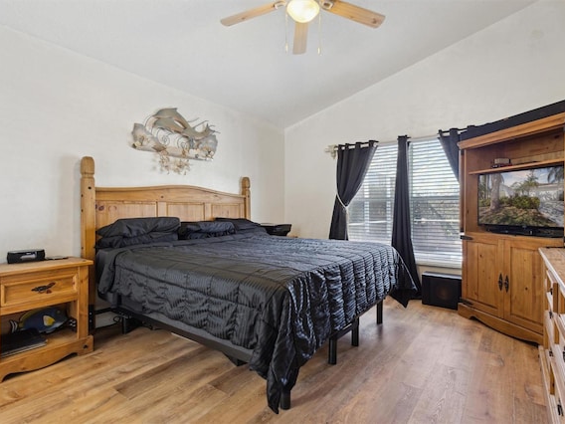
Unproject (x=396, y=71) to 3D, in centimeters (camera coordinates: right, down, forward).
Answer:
(148, -183, 403)

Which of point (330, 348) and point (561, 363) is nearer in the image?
point (561, 363)

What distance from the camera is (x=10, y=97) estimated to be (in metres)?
2.40

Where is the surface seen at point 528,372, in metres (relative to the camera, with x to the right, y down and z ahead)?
(1.65, 1.08, 2.07)

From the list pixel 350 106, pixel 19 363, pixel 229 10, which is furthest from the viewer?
pixel 350 106

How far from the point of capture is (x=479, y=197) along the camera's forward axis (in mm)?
3224

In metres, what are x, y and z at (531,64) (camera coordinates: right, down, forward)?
(2.58, -1.53, 3.20)

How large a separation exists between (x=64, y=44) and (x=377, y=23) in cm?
254

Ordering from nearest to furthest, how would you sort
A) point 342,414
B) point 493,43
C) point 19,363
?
point 342,414, point 19,363, point 493,43

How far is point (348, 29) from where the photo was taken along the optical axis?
296 centimetres

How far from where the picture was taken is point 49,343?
7.41 ft

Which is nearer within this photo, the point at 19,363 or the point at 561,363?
the point at 561,363

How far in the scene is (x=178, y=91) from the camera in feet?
11.8

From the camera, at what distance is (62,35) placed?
2529 mm

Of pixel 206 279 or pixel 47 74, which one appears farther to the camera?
pixel 47 74

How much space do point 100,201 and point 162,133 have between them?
1001mm

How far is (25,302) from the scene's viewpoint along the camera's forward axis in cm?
209

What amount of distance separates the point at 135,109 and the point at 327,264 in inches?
101

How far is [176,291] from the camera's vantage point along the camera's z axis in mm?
1991

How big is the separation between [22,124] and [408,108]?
4.04 m

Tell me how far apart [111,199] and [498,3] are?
421cm

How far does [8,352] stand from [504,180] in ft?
13.9

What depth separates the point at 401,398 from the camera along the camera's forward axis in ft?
5.94
